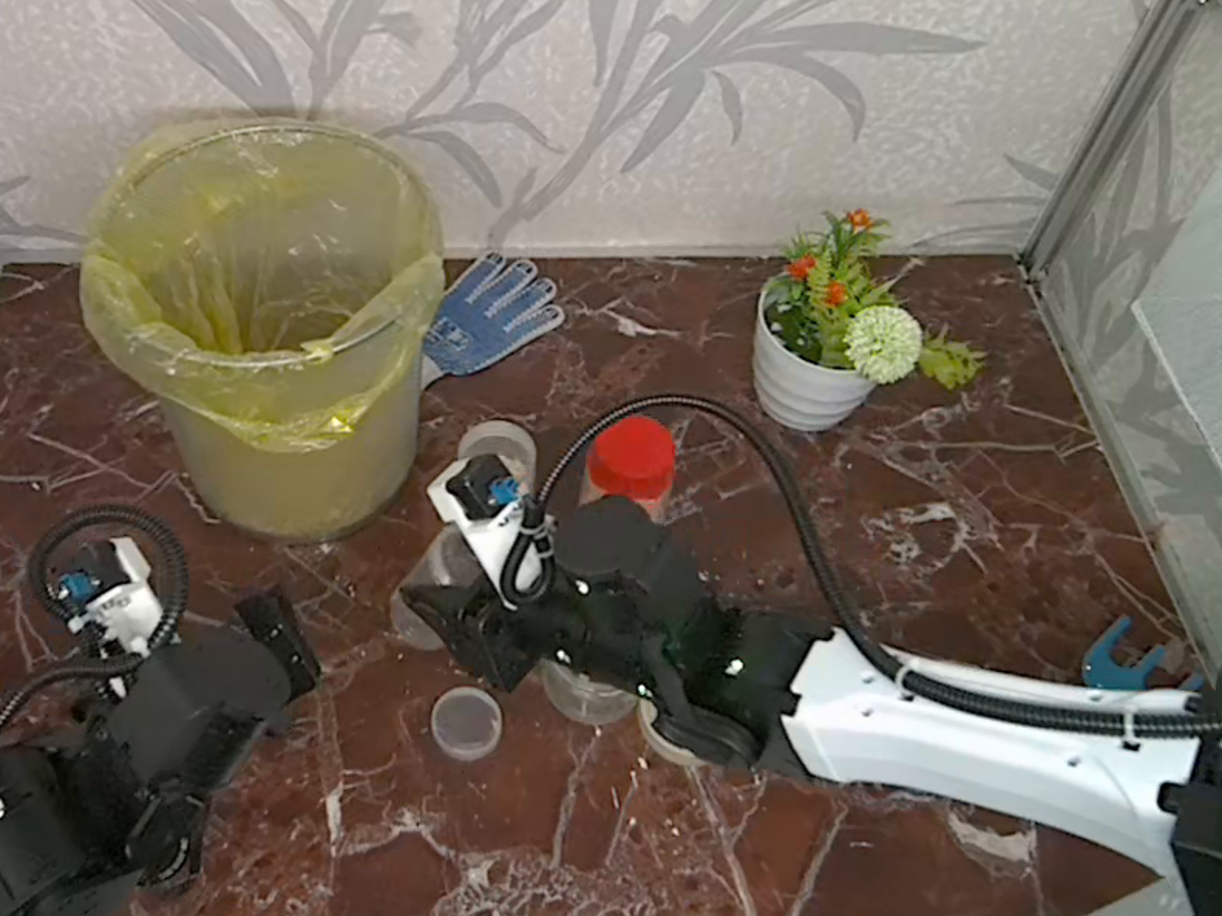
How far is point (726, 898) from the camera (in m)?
0.825
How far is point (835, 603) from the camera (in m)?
0.590
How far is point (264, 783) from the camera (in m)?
0.882
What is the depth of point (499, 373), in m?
1.133
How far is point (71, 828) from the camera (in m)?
0.511
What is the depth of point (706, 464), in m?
1.069
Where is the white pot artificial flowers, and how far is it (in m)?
(825, 332), 0.986 m
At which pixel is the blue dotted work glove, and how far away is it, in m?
(498, 305), 1.185 m
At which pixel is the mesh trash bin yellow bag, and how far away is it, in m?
(278, 286), 1.019 m
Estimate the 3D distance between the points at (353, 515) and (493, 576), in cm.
32.5
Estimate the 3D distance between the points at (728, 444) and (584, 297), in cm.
22.5
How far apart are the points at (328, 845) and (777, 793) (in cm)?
34.5
